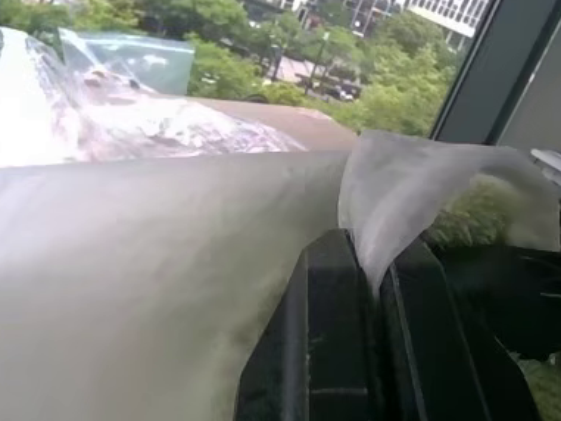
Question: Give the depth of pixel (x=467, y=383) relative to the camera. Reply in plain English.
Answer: Seen from the camera, pixel (x=467, y=383) lies at a depth of 6.0cm.

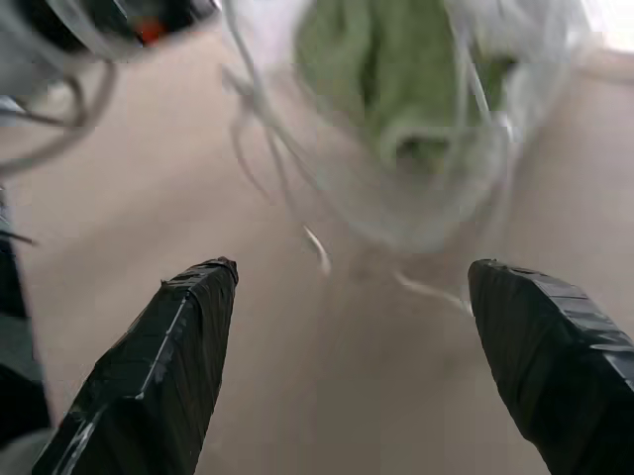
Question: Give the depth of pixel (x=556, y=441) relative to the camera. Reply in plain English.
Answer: Seen from the camera, pixel (x=556, y=441) lies at a depth of 6.5cm.

